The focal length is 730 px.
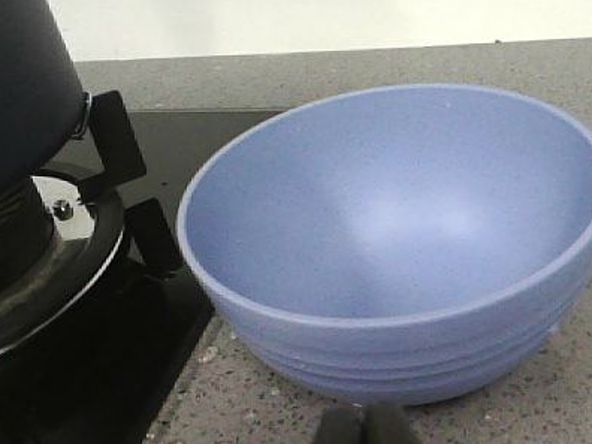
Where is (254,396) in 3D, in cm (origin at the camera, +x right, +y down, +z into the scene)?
(-1.6, 6.8, 28.3)

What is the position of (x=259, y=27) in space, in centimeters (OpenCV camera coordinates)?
(-2.7, -14.9, 58.1)

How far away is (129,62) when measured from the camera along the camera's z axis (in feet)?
1.976

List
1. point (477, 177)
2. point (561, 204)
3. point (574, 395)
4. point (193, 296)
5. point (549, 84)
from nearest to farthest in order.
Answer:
point (574, 395) < point (561, 204) < point (477, 177) < point (193, 296) < point (549, 84)

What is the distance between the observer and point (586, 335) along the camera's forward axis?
0.272 m

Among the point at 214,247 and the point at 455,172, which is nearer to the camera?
the point at 214,247

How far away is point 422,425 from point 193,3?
1.399 ft

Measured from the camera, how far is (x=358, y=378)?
21.2 cm

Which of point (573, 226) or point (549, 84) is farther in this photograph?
point (549, 84)

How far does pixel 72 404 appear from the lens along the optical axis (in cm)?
29.5

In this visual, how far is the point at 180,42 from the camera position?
609 millimetres

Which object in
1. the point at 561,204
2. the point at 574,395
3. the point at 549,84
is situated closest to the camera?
the point at 574,395

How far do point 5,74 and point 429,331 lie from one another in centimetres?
20.1

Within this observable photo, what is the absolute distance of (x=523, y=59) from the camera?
1.562ft

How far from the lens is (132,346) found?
31.7 centimetres

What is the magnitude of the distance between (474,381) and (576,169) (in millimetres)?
95

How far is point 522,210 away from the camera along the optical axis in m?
0.297

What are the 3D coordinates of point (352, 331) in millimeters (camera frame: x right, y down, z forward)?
(15, 29, 192)

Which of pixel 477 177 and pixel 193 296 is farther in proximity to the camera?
pixel 193 296

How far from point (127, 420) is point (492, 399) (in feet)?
0.450

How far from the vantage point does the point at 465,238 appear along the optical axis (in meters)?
0.308

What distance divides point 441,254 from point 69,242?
0.186 metres

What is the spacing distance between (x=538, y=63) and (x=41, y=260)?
31.9 centimetres
